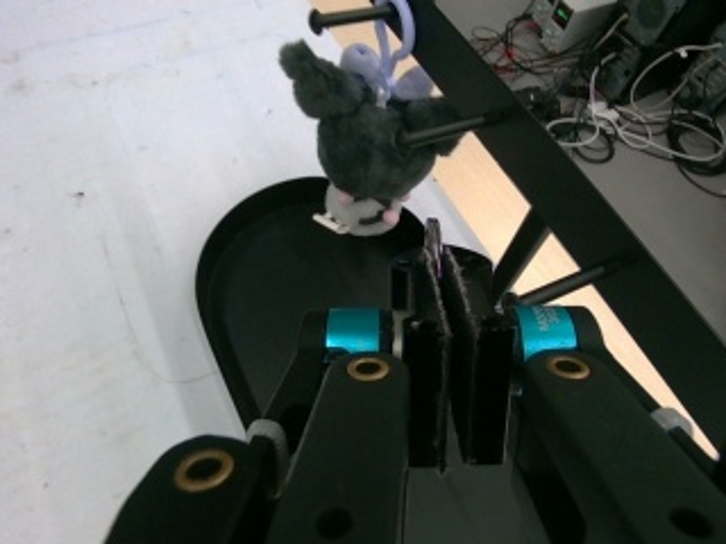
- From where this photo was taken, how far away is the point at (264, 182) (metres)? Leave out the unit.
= 0.379
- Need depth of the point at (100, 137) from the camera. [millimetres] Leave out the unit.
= 388
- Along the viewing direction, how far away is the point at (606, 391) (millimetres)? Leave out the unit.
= 63
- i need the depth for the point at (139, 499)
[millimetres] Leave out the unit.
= 51
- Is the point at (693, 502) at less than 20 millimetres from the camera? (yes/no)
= No
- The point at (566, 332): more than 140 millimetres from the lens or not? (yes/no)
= No
